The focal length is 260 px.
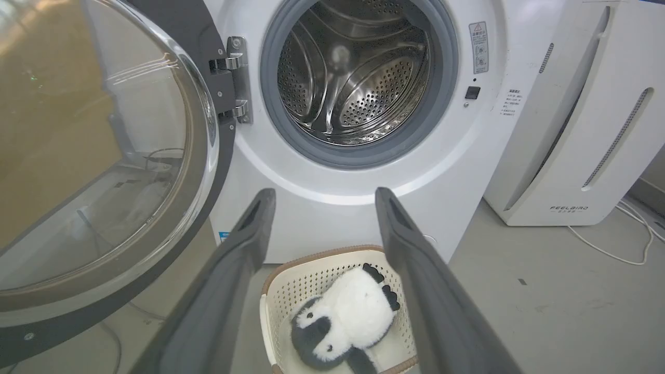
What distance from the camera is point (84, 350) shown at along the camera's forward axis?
0.488 m

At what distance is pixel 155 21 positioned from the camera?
26.1 centimetres

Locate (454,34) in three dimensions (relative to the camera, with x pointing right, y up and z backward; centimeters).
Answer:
(20.2, 23.8, -39.7)

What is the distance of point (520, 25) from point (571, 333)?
0.695 metres

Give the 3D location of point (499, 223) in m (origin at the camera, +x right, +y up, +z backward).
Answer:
(0.606, -0.148, -0.888)

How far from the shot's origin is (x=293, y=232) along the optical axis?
59.7 centimetres

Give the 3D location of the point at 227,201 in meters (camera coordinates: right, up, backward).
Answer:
(-0.216, -0.042, -0.539)

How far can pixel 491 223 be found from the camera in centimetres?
89.1

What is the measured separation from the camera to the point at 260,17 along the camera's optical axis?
0.380 metres

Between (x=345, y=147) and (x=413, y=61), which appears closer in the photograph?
(x=345, y=147)

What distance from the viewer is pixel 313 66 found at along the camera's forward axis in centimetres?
75.3

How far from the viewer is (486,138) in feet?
1.571

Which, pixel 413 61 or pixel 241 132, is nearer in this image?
pixel 241 132

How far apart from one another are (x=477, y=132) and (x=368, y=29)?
42.8cm

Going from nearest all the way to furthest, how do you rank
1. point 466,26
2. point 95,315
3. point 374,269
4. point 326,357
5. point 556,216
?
1. point 95,315
2. point 466,26
3. point 326,357
4. point 374,269
5. point 556,216

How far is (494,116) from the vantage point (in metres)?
0.454

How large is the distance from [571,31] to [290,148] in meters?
0.774

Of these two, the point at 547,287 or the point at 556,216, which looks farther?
the point at 556,216

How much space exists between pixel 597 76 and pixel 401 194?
1.849ft

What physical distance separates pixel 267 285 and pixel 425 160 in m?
0.395

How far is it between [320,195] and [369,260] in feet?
0.604

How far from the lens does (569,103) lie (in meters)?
0.638

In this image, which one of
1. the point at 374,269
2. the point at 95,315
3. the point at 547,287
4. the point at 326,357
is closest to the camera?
the point at 95,315
